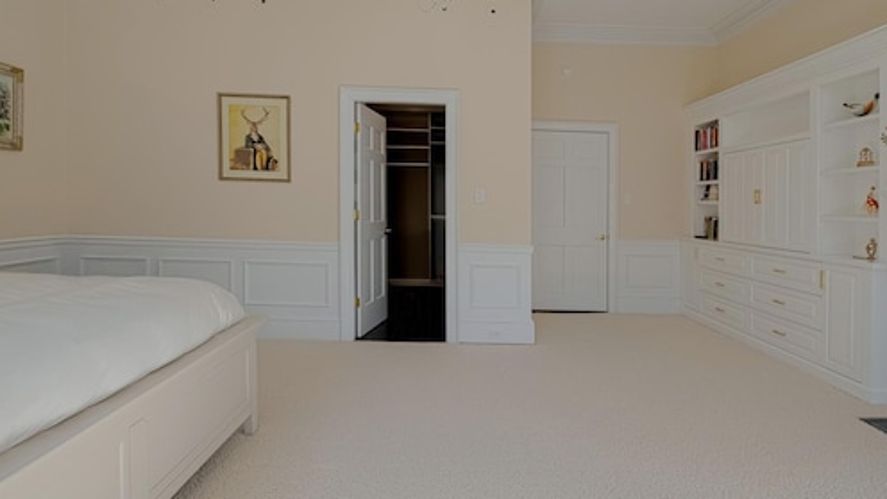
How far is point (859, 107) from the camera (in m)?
3.81
